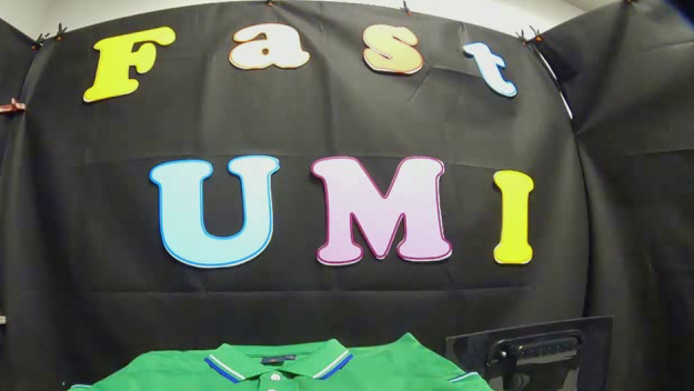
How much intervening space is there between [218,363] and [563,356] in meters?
0.55

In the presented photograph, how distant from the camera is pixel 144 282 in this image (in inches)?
30.61

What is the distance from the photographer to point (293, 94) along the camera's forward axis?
3.292 feet

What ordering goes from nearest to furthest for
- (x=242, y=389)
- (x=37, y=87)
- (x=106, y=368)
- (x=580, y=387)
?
(x=242, y=389) → (x=580, y=387) → (x=106, y=368) → (x=37, y=87)

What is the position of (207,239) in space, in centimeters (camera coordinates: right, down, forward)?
(-34.2, 11.5, 84.2)

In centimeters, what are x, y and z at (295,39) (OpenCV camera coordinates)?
(-12.9, -58.3, 106.2)

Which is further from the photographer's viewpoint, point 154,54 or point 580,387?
point 154,54

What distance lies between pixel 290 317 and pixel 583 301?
100.0 centimetres

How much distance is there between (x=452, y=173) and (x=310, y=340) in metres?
0.67

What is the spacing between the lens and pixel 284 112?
3.223ft

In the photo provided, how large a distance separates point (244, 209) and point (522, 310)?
0.88 metres

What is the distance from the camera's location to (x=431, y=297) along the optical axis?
3.068 feet

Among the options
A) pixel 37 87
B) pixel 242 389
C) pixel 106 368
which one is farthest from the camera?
pixel 37 87

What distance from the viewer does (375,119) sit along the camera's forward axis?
1.04 meters

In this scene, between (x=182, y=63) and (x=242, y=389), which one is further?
(x=182, y=63)

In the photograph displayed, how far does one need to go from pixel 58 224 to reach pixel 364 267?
2.741 ft

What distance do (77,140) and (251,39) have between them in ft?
2.03

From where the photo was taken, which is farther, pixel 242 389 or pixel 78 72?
pixel 78 72

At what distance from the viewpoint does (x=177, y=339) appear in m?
0.76

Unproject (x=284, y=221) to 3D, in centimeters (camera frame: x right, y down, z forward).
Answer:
(-15.5, 7.4, 90.4)

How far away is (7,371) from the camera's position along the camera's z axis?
545 millimetres

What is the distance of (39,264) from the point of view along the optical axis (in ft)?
2.29

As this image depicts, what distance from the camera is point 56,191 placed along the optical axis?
764 mm
